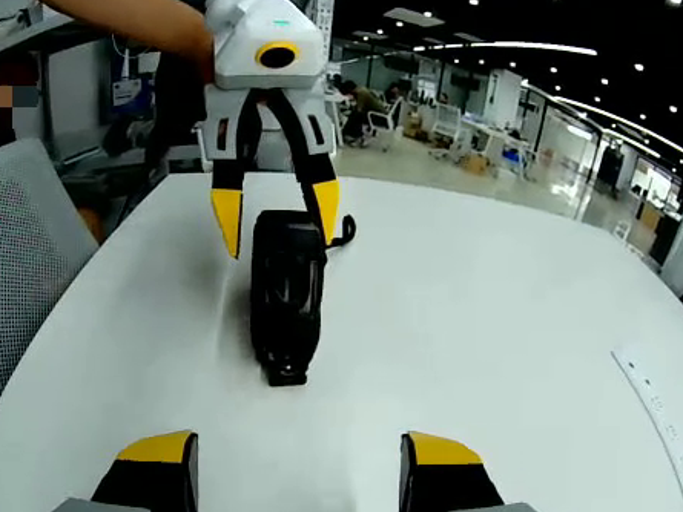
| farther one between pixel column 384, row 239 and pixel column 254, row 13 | pixel column 384, row 239 |
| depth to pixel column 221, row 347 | 20.4 cm |
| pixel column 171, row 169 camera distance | 90.0 cm |
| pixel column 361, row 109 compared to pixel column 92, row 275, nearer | pixel column 92, row 275 |
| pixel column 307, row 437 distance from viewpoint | 15.9 cm |
